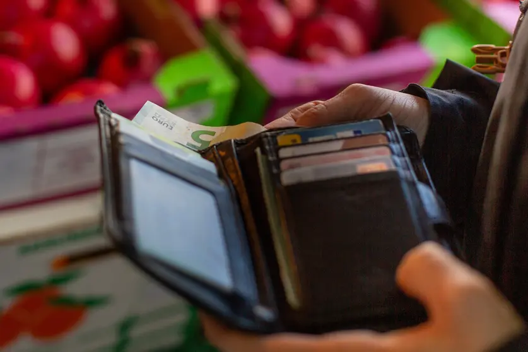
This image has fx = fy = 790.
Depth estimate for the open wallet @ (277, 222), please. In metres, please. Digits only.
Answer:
0.419
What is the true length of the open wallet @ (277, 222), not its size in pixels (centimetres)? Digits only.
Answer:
18.5
